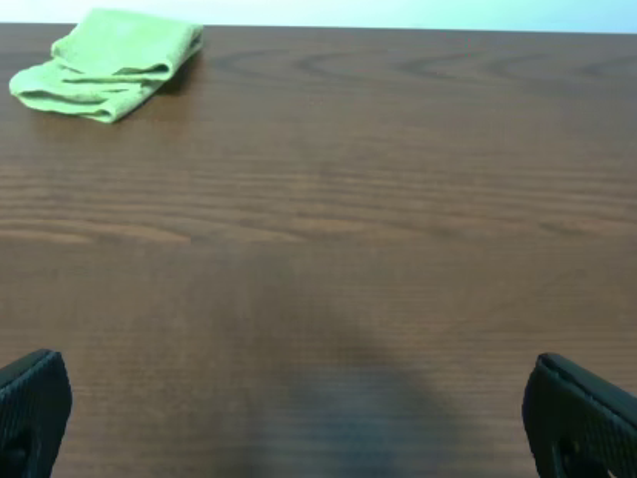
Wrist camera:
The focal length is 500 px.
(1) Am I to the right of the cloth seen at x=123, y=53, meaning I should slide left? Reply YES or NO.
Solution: YES.
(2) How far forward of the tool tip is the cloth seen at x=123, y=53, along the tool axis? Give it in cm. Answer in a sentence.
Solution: The remaining forward travel before the fingers are even with the cloth seen at x=123, y=53 is 39.6 cm.
